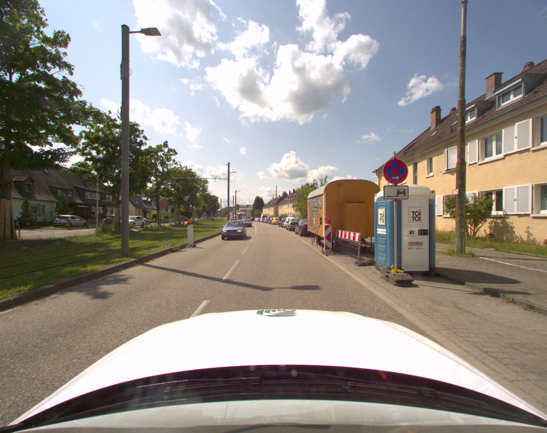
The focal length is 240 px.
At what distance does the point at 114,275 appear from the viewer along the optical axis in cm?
677

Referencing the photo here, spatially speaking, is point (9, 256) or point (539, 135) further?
point (539, 135)

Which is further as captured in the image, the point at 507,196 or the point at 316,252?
the point at 507,196

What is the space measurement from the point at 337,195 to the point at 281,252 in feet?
11.2

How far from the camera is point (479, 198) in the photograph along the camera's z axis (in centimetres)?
1345

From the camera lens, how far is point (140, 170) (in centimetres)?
2713

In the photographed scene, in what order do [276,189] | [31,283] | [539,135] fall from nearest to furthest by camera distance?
[31,283] → [539,135] → [276,189]

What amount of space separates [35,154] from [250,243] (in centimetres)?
1387

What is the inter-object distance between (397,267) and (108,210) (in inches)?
2033

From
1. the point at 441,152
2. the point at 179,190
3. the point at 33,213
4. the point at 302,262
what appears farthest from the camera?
the point at 179,190

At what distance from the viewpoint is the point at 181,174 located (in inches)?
1585

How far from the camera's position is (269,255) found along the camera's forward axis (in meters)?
9.82

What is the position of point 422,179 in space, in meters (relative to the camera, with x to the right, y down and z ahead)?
(11.35, -2.78, 18.55)

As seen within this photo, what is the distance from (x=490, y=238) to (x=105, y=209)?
5233cm

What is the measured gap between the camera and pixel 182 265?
26.3 feet

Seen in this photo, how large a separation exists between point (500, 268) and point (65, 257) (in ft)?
47.3

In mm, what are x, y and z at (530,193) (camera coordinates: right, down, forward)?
(11441, -1003, 10843)

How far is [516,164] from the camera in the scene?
37.8 feet

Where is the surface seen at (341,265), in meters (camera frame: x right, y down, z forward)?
(2.12, 1.50, 7.54)

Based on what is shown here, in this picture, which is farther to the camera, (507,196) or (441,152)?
(441,152)

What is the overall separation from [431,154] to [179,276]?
18.8m

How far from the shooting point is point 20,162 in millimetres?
14115

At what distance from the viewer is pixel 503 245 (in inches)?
394
